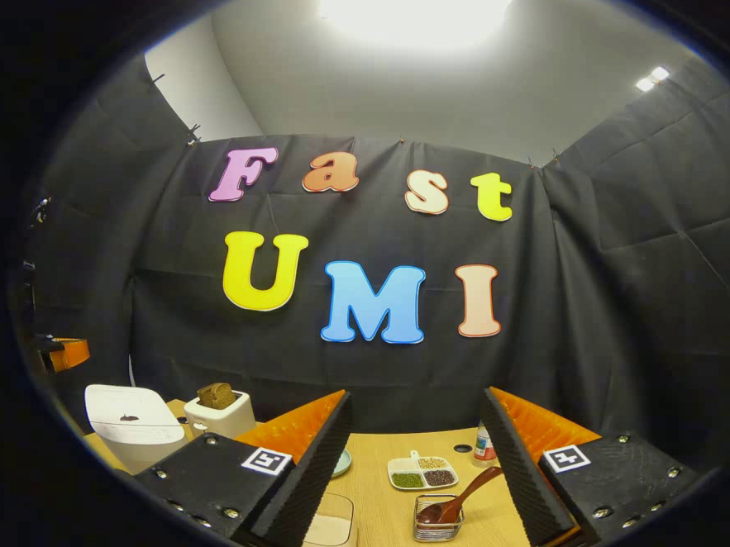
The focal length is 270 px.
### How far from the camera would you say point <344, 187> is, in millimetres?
1073 millimetres

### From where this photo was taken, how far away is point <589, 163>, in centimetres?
72.6 centimetres

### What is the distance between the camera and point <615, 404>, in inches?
17.4 inches

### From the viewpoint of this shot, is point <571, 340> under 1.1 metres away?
yes

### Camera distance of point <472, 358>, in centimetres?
88.8 centimetres

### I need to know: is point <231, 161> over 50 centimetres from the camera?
yes

